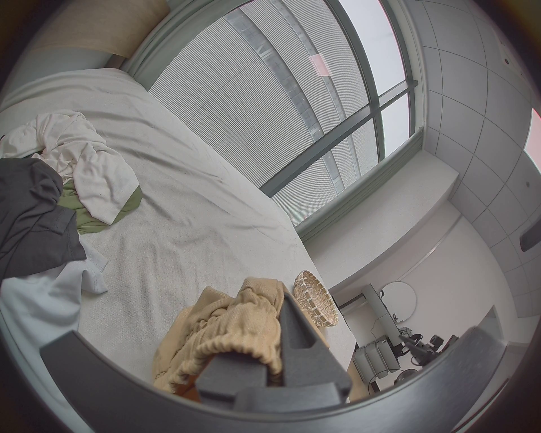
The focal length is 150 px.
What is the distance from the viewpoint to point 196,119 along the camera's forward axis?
86.8cm

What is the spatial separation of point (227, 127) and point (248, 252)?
3.243ft

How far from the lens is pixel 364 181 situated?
1661mm

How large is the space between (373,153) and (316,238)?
1.432 meters

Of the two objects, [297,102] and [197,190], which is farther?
[297,102]

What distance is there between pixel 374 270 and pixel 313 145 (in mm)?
2122

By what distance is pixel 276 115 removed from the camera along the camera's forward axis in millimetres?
1062

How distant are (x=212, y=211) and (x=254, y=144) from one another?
0.936 metres

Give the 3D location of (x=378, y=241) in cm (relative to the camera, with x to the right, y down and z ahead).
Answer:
(140.9, 32.0, 160.8)

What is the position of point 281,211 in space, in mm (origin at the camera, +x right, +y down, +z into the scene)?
(128, -58, 1529)

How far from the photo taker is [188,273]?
0.262 m

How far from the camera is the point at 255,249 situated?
558mm

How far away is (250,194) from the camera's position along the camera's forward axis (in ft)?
3.252

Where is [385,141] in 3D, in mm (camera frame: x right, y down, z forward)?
(1542, -1003, 1480)

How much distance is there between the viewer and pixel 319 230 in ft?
6.511

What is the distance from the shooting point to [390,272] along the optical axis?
5.958ft

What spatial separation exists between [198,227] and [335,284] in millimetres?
1915

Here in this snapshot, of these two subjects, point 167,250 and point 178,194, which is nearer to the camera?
point 167,250

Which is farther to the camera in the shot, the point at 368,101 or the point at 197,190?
the point at 368,101

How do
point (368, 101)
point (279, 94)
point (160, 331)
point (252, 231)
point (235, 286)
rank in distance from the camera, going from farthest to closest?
1. point (368, 101)
2. point (279, 94)
3. point (252, 231)
4. point (235, 286)
5. point (160, 331)

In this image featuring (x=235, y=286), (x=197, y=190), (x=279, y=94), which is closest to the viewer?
(x=235, y=286)

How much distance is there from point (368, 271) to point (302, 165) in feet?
6.546

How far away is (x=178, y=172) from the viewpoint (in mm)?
428
